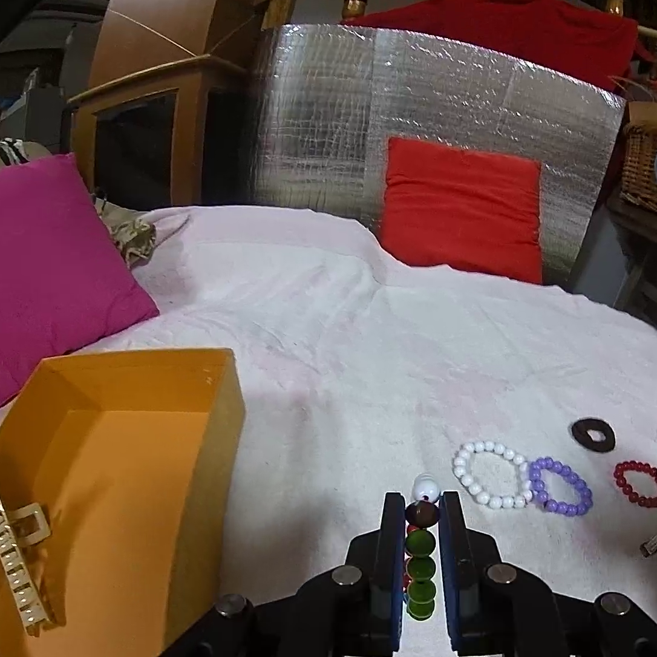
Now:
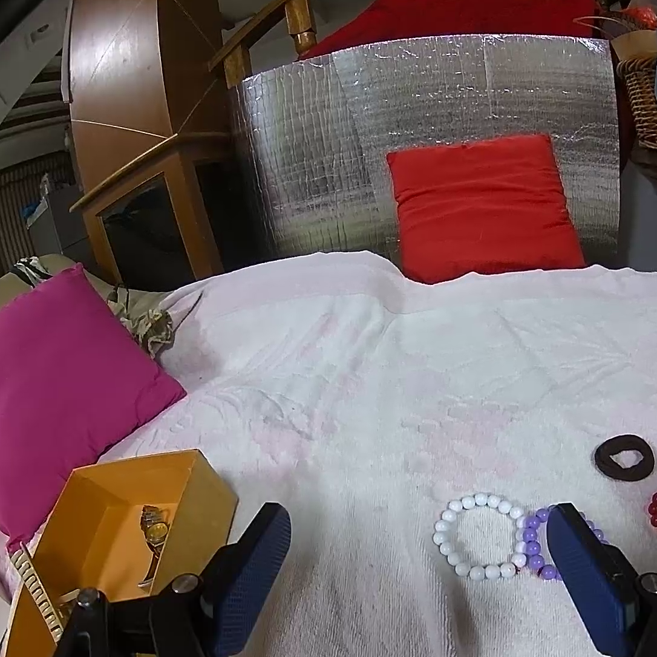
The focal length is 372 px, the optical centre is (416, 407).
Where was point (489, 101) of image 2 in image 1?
[498, 119]
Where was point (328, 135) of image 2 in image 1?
[341, 103]
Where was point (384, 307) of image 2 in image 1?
[372, 273]
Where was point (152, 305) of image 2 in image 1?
[130, 218]
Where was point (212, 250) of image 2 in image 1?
[197, 180]
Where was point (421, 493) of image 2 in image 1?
[439, 432]
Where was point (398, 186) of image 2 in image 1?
[392, 169]
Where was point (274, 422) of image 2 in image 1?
[278, 351]
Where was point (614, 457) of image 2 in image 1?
[588, 432]
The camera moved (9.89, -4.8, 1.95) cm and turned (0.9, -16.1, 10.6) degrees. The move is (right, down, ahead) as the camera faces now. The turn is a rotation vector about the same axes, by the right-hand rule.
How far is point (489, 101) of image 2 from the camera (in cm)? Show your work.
Match in image 1: (498, 119)
Lens distortion: too large to triangulate
Estimated depth ~ 67.0 cm
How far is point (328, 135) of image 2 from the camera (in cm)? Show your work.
Match in image 1: (341, 103)
Lens distortion: too large to triangulate
Estimated depth ~ 74.2 cm
